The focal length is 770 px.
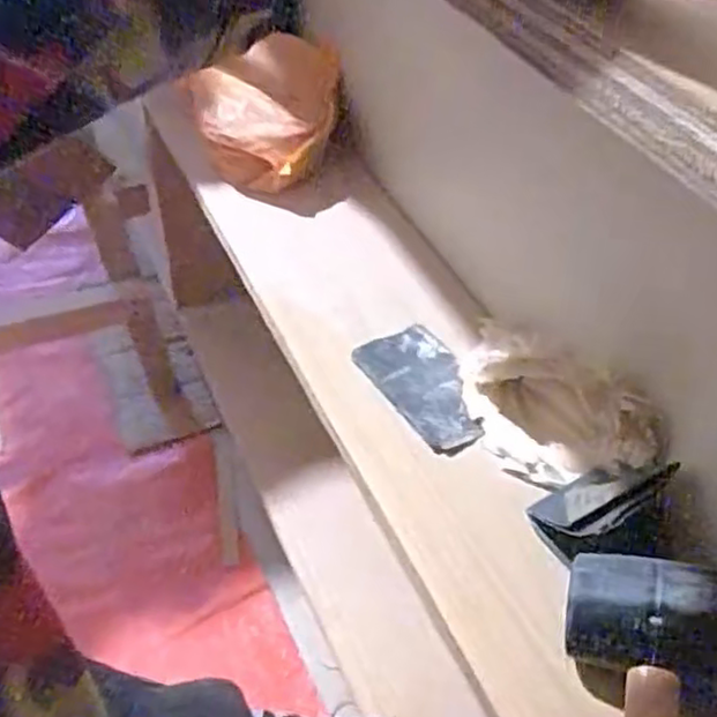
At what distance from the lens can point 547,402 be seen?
537 mm

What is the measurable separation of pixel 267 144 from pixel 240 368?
1.469 ft

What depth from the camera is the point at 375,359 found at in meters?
0.592

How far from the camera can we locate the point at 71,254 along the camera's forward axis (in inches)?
52.67

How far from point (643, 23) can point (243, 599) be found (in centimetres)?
85.0

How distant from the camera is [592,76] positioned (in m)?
0.208

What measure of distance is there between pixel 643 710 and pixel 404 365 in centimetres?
28.9

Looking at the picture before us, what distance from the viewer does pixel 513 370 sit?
0.545 m

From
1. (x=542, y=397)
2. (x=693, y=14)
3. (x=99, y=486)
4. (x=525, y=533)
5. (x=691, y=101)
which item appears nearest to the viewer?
(x=691, y=101)

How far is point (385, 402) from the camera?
56.2 cm

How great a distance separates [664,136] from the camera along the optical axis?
7.56 inches

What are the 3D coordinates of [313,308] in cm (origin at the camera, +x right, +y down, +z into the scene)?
(-3.6, -4.0, 64.3)

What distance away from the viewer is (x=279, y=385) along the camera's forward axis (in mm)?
1072

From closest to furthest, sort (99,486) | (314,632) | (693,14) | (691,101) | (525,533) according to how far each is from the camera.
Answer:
(691,101) → (693,14) → (525,533) → (314,632) → (99,486)

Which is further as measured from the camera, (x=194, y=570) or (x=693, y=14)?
(x=194, y=570)

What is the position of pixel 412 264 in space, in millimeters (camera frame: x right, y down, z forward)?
(49, -82, 681)

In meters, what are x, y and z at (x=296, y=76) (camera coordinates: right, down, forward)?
(-0.057, -0.264, 0.742)

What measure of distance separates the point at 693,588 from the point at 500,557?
0.409 ft

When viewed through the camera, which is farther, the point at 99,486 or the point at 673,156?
the point at 99,486

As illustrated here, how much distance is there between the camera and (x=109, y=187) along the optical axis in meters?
0.918

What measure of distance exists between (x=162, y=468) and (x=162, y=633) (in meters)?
0.219

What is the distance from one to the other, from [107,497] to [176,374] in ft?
0.620

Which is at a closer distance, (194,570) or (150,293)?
(194,570)
